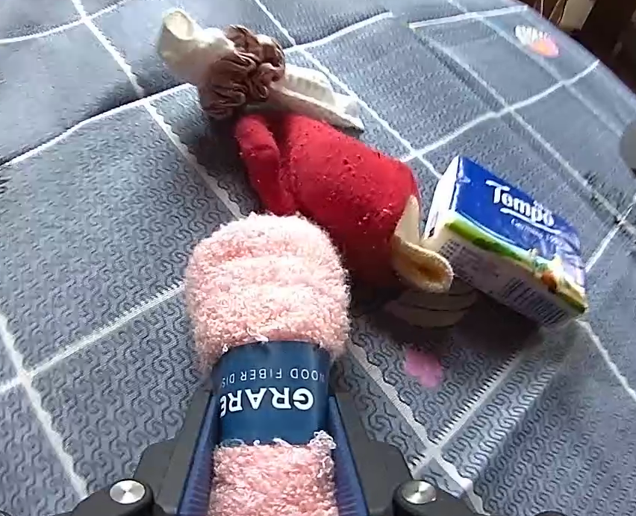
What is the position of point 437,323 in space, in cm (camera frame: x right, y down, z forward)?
(4.9, 2.7, 18.3)

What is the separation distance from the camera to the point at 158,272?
0.171 metres

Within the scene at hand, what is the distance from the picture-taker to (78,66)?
0.224 meters

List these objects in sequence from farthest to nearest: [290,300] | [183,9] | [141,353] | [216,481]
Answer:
[183,9] > [141,353] > [290,300] > [216,481]

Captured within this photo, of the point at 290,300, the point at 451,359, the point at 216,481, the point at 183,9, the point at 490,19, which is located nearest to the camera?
the point at 216,481

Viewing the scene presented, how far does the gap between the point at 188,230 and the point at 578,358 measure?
18.5cm

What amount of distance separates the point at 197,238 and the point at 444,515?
0.144 meters

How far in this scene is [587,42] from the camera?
1918mm

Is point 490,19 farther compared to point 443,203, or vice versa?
point 490,19

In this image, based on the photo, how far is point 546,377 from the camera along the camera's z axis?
0.580 feet

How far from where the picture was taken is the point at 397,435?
153mm

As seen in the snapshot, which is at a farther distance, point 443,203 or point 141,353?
point 443,203

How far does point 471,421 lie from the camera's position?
0.526 ft

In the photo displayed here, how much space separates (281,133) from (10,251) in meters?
0.128

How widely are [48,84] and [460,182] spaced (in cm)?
22.3

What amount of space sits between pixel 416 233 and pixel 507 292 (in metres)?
0.048

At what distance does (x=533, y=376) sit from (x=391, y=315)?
6.9cm

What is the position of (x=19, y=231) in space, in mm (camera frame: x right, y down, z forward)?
(-126, -13, 166)

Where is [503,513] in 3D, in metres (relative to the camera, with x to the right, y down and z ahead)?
(0.071, 0.093, 0.141)

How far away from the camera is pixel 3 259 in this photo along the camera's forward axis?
0.157 m

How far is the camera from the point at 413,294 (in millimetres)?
188

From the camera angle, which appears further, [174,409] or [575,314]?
[575,314]

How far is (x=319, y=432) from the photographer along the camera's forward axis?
11.1cm
